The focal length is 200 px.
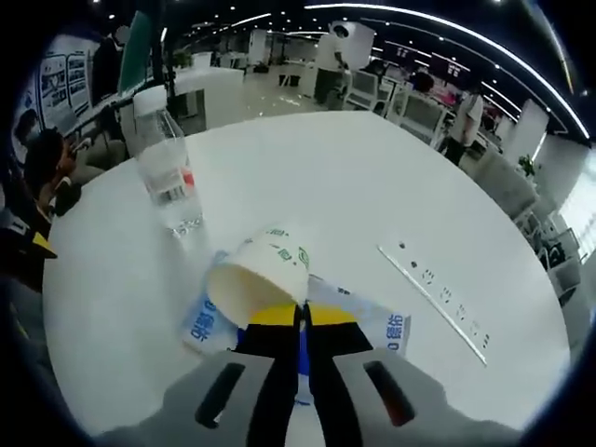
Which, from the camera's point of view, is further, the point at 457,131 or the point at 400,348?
the point at 457,131

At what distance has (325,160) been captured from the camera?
1.230 ft

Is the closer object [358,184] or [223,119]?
[358,184]

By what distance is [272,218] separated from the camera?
260mm

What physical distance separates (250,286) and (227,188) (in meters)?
0.21

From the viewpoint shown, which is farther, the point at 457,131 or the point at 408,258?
the point at 457,131

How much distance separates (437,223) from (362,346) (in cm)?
33.1

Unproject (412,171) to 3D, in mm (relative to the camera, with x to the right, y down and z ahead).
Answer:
(268, -118, 414)

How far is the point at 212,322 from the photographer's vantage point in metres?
0.15

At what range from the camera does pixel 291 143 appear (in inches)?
15.94

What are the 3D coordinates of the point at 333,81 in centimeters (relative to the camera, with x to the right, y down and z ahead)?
(54.0, -232.5, 267.1)

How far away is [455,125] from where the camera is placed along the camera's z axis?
126.5 centimetres

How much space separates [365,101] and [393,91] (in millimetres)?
934

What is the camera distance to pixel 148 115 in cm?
10.9

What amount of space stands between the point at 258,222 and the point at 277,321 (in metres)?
0.17

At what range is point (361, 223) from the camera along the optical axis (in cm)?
27.6

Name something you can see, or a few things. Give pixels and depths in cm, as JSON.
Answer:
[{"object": "table", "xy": [372, 186], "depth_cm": 34.2}, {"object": "paper cup", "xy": [258, 279], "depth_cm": 10.7}, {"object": "tissue pack", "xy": [377, 327], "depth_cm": 16.5}]

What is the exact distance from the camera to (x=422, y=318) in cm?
18.5
